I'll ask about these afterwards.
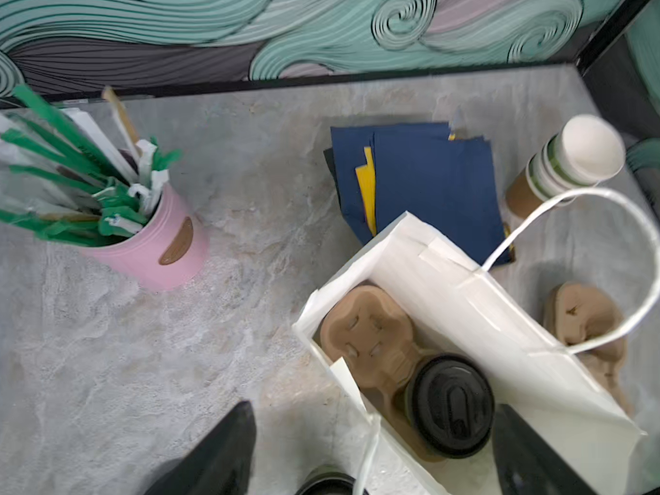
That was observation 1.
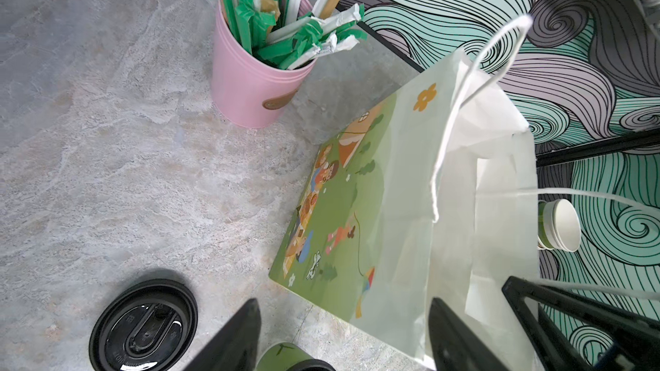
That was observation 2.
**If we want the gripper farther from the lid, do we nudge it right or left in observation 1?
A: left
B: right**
A: left

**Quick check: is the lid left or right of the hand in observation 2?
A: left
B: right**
A: left

